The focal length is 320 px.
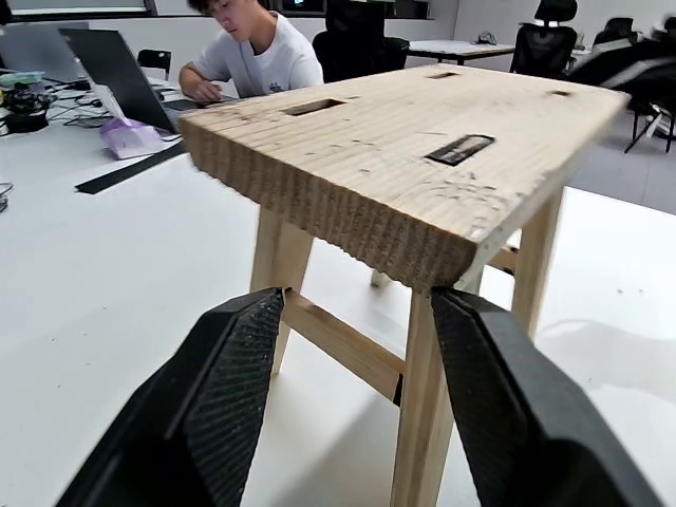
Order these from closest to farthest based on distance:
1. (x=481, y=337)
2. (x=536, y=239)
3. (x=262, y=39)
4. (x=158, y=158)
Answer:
(x=481, y=337) → (x=536, y=239) → (x=158, y=158) → (x=262, y=39)

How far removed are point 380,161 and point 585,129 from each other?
119 mm

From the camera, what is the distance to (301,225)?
11.9 cm

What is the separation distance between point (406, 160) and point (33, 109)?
124.0 centimetres

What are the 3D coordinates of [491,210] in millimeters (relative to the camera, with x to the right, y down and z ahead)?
(42, -18, 94)

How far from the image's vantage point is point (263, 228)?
168mm

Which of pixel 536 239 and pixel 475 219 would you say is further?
pixel 536 239

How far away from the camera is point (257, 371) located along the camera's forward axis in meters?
0.081

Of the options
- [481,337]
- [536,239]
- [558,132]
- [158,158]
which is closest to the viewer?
[481,337]

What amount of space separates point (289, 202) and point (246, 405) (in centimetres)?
7.2

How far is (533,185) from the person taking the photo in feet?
0.354

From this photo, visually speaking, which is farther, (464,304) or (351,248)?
(351,248)

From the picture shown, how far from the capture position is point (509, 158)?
0.416 feet

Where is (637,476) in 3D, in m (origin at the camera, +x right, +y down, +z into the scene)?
(0.041, 0.029, 0.044)

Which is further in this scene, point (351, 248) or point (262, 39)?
point (262, 39)

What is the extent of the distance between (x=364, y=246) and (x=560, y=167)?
0.279 feet

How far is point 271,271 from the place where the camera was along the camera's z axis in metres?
0.176

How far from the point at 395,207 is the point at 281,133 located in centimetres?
7.0

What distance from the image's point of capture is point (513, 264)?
239mm

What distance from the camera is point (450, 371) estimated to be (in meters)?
0.081

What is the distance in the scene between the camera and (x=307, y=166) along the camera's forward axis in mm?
111

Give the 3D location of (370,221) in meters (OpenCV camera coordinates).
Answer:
(0.007, -0.016, 0.099)
